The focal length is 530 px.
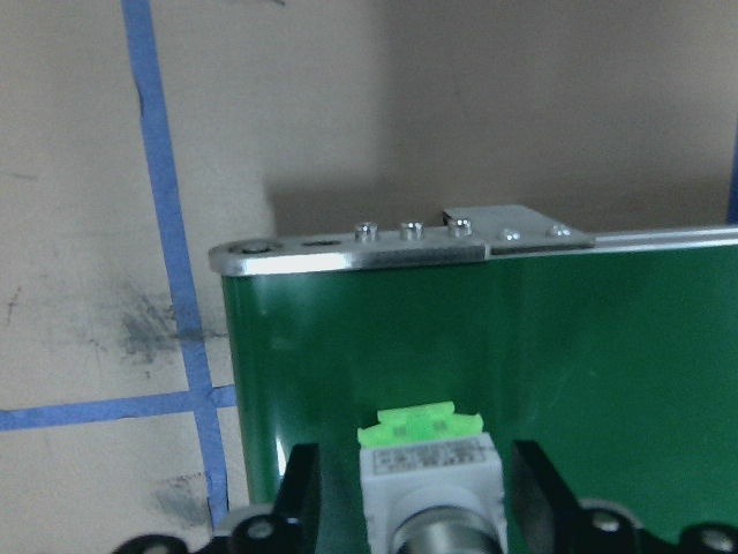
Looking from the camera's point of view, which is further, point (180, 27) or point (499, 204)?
point (499, 204)

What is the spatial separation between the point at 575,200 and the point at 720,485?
119mm

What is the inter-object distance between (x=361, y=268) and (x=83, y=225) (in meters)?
0.13

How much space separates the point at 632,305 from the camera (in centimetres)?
16.6

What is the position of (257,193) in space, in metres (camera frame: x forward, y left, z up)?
(0.216, 0.048, 0.033)

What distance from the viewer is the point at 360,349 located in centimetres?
16.1

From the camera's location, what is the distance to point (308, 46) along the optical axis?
0.20 m

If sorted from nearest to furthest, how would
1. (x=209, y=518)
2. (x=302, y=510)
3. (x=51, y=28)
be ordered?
(x=302, y=510)
(x=51, y=28)
(x=209, y=518)

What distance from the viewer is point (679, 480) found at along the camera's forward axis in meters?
0.18

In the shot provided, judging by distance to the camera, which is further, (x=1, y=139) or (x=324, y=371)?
(x=1, y=139)

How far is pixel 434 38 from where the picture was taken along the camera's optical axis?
0.21m

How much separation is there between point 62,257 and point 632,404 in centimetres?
22.2

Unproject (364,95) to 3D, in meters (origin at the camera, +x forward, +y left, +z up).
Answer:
(0.210, 0.004, 0.070)

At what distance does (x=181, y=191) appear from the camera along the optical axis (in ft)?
0.70

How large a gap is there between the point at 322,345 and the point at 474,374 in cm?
4.9

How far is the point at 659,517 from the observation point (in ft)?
0.62

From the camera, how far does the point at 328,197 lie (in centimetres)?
21.9

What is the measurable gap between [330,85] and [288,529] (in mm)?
159

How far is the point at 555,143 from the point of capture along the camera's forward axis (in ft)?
0.72

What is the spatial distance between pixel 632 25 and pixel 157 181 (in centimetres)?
19.9

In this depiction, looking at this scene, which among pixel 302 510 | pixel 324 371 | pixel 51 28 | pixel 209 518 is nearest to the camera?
pixel 302 510

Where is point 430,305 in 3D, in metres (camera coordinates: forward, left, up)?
(0.160, -0.017, -0.009)

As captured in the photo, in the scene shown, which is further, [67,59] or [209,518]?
[209,518]
